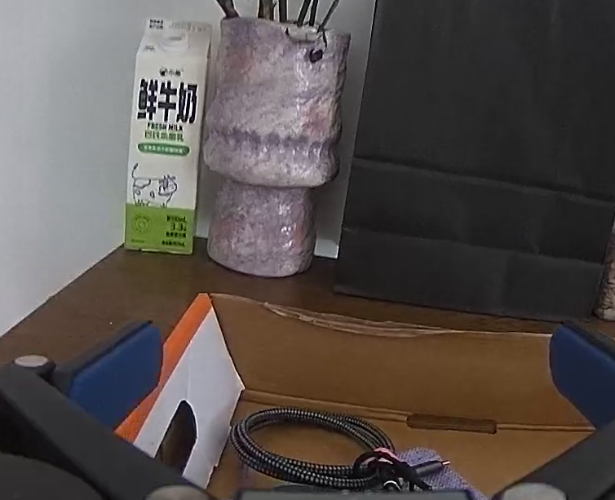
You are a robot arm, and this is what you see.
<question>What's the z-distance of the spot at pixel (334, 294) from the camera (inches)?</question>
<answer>22.7 in</answer>
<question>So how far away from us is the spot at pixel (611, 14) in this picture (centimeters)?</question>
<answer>46.3 cm</answer>
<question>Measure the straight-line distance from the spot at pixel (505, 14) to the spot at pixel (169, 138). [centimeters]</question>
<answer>33.8 cm</answer>
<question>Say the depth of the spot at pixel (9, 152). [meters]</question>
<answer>0.715 m</answer>
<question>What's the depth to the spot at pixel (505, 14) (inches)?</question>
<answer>19.4 in</answer>
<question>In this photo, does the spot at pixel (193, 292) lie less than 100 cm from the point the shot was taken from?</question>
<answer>yes</answer>
